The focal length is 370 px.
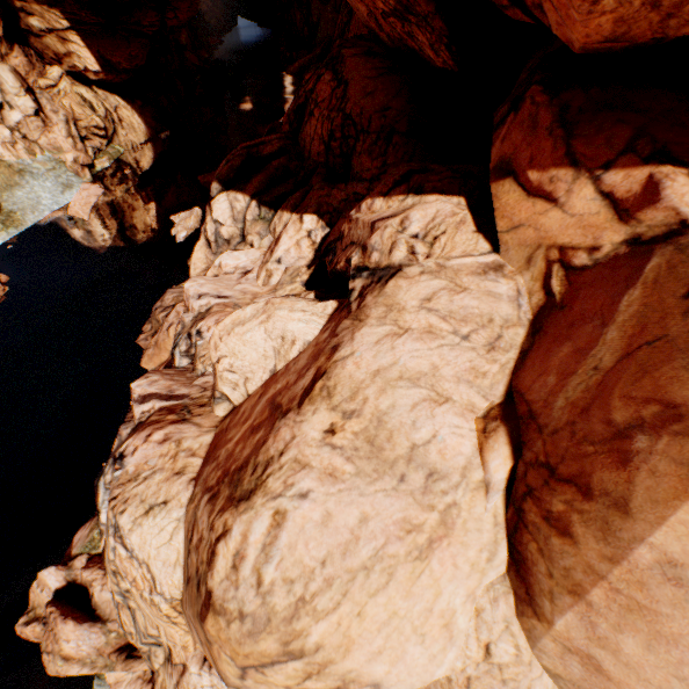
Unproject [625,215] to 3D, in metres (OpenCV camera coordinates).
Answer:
(3.94, -1.81, 5.32)

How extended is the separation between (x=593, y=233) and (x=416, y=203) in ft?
12.1

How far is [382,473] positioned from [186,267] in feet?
62.3

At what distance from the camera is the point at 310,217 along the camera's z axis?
12.9m

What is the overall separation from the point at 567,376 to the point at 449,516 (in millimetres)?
2295

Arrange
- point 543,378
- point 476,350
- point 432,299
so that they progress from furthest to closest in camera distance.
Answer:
point 432,299 → point 476,350 → point 543,378

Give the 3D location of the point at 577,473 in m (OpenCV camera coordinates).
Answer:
(2.51, 1.40, 4.03)

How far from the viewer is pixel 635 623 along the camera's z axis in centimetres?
343

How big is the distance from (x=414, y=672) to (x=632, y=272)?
5572mm

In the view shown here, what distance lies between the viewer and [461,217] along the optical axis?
7.59 m

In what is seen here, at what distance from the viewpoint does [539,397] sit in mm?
4851

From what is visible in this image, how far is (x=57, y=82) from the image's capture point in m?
24.7

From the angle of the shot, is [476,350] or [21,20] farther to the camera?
[21,20]

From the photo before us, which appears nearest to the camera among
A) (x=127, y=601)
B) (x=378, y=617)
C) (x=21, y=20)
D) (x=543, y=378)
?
(x=378, y=617)

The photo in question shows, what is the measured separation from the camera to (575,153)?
19.8 ft

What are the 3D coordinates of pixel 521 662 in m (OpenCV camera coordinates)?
(1.95, 3.52, 4.07)

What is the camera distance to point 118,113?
2818cm

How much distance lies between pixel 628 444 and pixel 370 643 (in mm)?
3468

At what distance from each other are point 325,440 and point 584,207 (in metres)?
5.27

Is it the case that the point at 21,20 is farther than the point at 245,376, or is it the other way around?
the point at 21,20

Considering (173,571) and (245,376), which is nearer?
(173,571)

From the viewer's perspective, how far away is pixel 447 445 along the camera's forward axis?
498cm

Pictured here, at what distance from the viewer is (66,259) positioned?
20.5 meters
